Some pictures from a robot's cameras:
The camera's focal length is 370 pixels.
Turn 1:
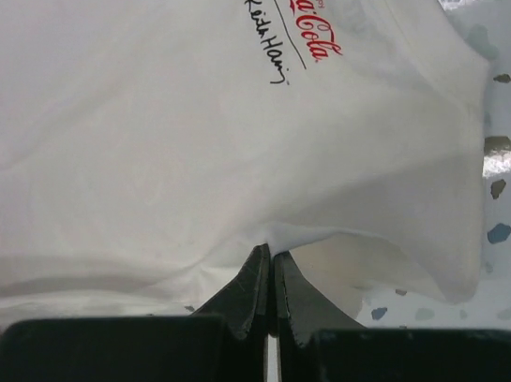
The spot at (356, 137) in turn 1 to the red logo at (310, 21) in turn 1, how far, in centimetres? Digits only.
8.1
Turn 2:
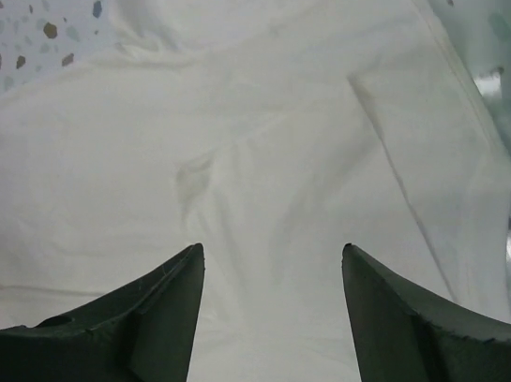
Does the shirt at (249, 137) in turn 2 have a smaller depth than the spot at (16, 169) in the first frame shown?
Yes.
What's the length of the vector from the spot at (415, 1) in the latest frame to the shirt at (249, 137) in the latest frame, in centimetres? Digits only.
15.5
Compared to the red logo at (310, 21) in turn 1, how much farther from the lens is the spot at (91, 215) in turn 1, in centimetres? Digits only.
15.4
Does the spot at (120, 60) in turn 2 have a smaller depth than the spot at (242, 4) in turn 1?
No.
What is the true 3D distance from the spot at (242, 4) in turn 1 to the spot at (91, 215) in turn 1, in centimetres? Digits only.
26.2
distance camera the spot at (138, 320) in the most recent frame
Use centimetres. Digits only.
7.8
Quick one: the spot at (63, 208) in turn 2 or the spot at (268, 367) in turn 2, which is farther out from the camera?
spot at (63, 208) in turn 2
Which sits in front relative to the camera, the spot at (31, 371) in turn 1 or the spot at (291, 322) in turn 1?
spot at (31, 371) in turn 1
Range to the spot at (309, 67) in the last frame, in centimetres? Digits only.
28.3
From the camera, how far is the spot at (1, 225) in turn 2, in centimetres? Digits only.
50.0
